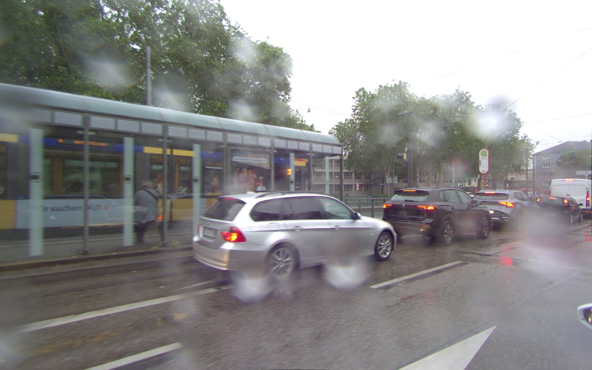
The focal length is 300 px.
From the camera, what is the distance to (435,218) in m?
8.21

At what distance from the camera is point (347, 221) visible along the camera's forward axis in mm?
5882

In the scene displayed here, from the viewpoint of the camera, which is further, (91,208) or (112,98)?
(91,208)

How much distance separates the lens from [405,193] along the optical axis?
8.78m

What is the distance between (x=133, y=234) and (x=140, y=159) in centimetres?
293

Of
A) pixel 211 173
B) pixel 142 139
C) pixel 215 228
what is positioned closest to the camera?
pixel 215 228

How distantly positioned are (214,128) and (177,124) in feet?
2.85

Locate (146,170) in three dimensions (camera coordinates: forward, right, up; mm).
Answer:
(8810, -4388, 461)

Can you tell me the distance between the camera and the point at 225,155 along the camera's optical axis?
7296 mm

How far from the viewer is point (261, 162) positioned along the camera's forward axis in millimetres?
7946

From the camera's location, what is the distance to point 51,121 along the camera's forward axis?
208 inches

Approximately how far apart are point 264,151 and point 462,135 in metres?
61.0

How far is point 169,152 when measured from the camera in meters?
9.25

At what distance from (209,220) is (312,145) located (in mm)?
5020

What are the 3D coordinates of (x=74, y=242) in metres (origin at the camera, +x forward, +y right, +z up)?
(6.40, -4.72, -1.12)

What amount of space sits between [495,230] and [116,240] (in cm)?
1296

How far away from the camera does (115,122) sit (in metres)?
5.91

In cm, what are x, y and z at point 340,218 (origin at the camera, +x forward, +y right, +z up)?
(585, 81, -57)

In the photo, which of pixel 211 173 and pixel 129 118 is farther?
pixel 211 173

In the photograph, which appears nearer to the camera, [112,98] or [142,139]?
[112,98]

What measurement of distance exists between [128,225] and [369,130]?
47314 mm

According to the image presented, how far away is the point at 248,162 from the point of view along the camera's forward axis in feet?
25.2

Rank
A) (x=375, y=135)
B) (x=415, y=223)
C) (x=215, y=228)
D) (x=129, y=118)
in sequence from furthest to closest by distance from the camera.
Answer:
(x=375, y=135)
(x=415, y=223)
(x=129, y=118)
(x=215, y=228)
